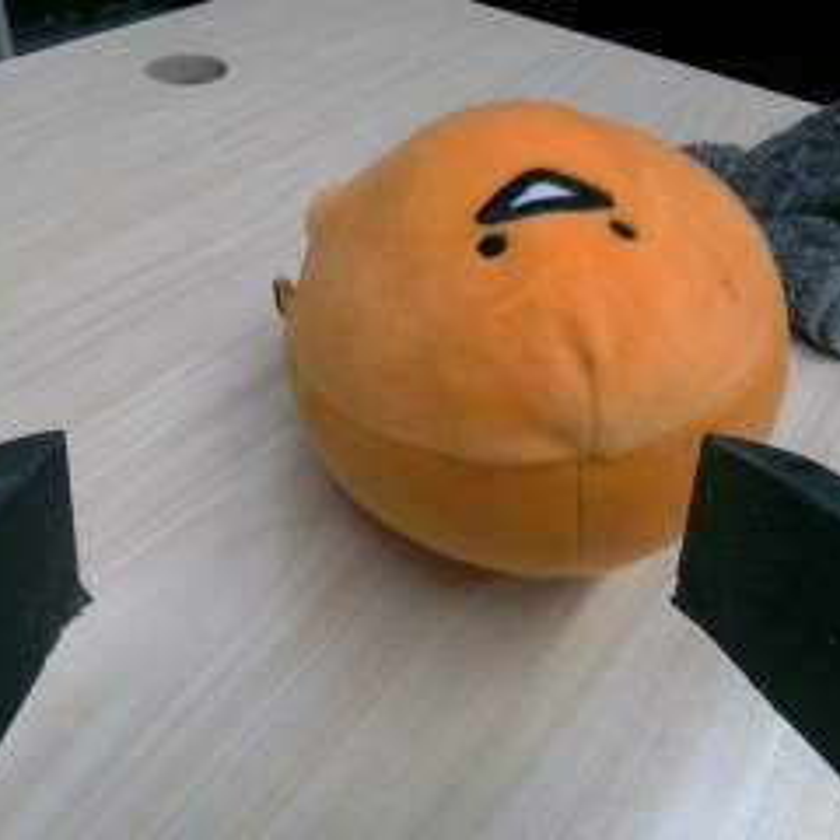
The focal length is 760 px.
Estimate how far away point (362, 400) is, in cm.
16.5
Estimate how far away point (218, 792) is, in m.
0.172
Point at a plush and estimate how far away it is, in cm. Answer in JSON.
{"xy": [540, 330], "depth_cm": 14.2}
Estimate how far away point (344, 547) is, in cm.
22.0
